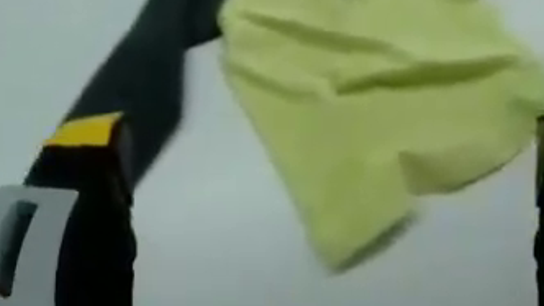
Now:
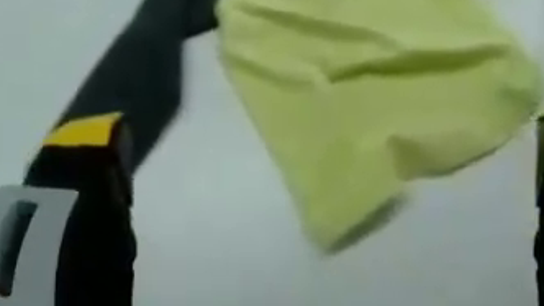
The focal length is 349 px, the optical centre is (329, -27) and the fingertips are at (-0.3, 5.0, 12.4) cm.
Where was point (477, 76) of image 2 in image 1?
[487, 87]
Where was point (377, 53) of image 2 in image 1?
[386, 64]
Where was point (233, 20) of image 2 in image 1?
[237, 29]
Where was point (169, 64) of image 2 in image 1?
[171, 74]
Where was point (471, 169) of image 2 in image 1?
[481, 184]
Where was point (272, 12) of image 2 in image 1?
[278, 21]
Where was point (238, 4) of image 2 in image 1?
[242, 12]
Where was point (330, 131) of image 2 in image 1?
[338, 146]
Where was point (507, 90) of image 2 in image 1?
[516, 101]
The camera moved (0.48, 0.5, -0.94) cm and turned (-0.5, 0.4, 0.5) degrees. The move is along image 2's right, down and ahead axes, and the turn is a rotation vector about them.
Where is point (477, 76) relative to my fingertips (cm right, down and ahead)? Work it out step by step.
Same point in image 1: (487, 87)
Lens distortion: too large to triangulate
Estimated depth ≈ 29.4 cm
Right of the camera ≈ 13.8 cm
Down from the camera ≈ 9.6 cm
Offset = (right, down, depth) - fingertips = (13.8, 9.6, 29.4) - (-0.3, 5.0, 12.4) = (14.1, 4.6, 17.0) cm
Would closing now pinch that exact spot? no
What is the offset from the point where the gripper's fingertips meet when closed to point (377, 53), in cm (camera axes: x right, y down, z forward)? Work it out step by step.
Same point in image 1: (386, 64)
Lens distortion: small
Corrected for the turn = (386, 64) rotated by (0.5, -0.4, -0.5) degrees = (384, 60)
Disparity in x = 384 - 377 = 7 px, too small to triangulate
Estimated depth ≈ 30.4 cm
Right of the camera ≈ 4.3 cm
Down from the camera ≈ 7.1 cm
Offset = (right, down, depth) - fingertips = (4.3, 7.1, 30.4) - (-0.3, 5.0, 12.4) = (4.6, 2.1, 18.0) cm
Would closing now pinch that exact spot? no
